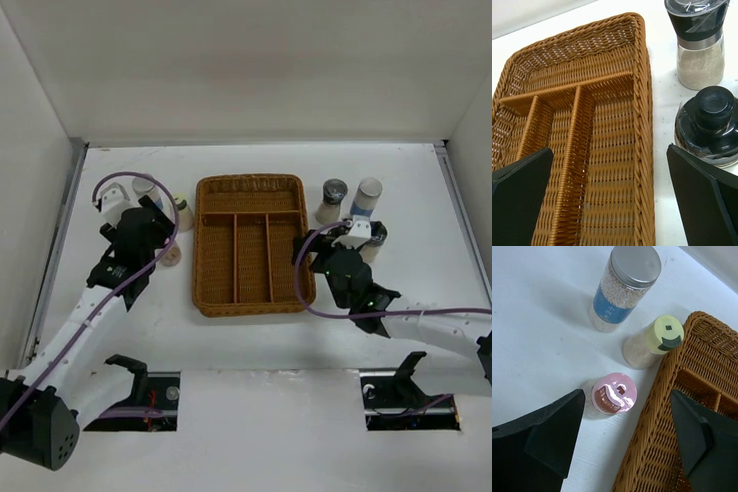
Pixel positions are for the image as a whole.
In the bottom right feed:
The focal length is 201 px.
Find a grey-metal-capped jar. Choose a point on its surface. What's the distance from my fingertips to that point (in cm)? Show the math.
Where the fingertips would meet: at (627, 394), depth ≈ 14.9 cm
Grey-metal-capped jar: at (628, 287), depth ≈ 22.2 cm
Ahead = object depth - fingertip depth = 22.2 - 14.9 = 7.3 cm
Right of the fingertips ≈ 0.0 cm
Down from the fingertips ≈ -11.0 cm
Total distance = √(ahead² + right² + down²) = √(7.3² + 0.0² + (-11.0)²) = 13.2 cm
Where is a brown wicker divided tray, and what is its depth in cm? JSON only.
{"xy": [650, 435], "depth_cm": 27.9}
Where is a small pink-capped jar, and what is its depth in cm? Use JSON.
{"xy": [612, 395], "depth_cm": 22.0}
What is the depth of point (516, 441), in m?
0.067
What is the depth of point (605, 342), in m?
0.345
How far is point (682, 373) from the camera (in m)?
0.332
